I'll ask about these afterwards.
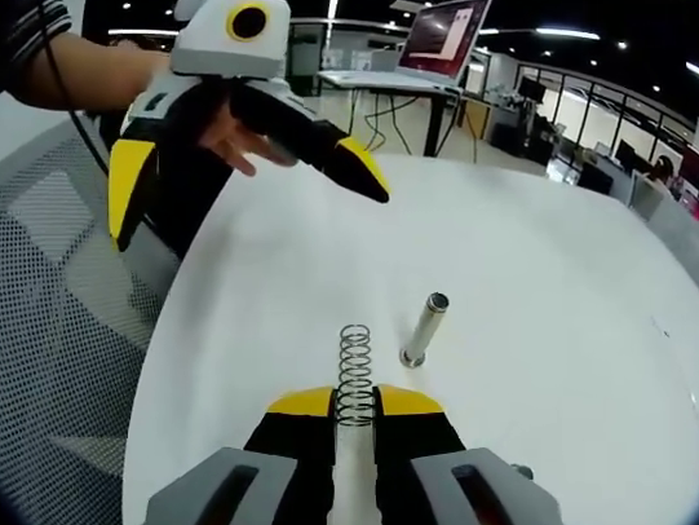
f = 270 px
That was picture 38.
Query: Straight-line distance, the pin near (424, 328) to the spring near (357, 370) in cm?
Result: 5.0 cm
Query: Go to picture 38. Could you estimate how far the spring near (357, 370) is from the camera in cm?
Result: 16.2 cm
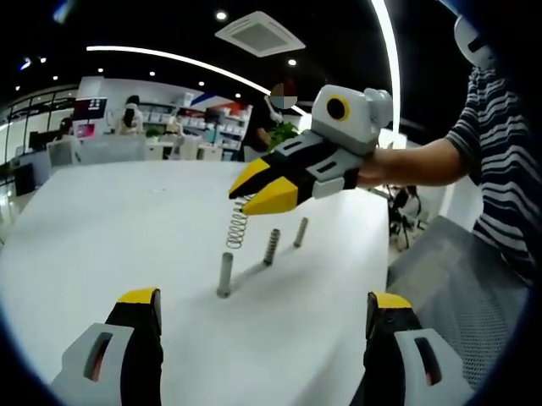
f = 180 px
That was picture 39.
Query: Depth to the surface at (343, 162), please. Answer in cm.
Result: 16.7 cm
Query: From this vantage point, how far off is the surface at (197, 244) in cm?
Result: 28.0 cm
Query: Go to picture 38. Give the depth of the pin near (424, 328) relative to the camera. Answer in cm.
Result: 14.5 cm
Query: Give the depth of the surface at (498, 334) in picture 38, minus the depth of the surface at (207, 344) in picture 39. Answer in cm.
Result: 6.3 cm
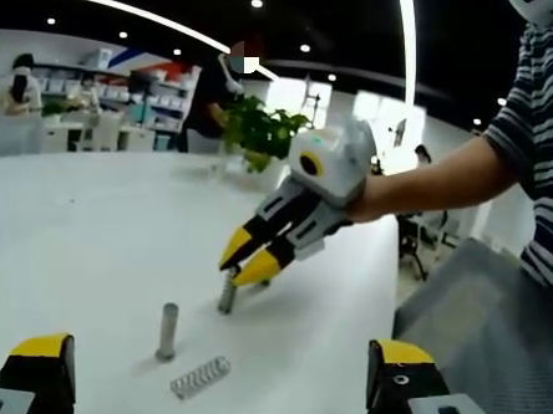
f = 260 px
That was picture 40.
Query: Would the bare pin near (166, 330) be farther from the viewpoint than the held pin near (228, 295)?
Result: nope
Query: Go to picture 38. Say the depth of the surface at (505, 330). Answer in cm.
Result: 19.2 cm
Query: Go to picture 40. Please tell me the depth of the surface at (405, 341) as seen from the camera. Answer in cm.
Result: 33.6 cm
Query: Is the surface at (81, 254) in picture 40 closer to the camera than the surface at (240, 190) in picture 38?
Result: yep
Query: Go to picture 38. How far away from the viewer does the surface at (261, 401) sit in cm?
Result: 13.9 cm
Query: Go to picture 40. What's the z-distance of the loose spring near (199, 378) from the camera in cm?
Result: 17.5 cm
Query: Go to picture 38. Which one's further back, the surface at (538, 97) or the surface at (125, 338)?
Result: the surface at (538, 97)
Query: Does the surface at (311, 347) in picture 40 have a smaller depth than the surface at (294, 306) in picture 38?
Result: nope
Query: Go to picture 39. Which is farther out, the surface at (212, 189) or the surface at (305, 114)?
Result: the surface at (305, 114)
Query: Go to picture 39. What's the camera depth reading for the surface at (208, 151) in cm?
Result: 297.2 cm
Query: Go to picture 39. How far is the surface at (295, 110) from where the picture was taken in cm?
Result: 510.1 cm
